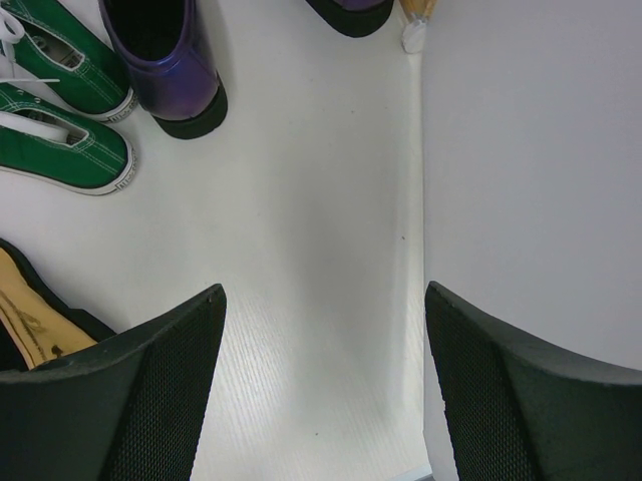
In the camera view, which way is the sneaker near (54, 145) from the purple shoe near (158, 40): left or right?
A: left
B: right
A
To get to the sneaker near (54, 145), does the purple shoe near (158, 40) need to travel up or down in the frame?
A: down
B: up
A
Does pushing the gripper 290 mm ahead make its fingertips undershoot the sneaker near (54, 145)?
A: Yes
B: No
B
Determine whether a 100 mm forward translation of the gripper moves the fingertips beyond the point level with the purple shoe near (158, 40).
A: No
B: Yes
A
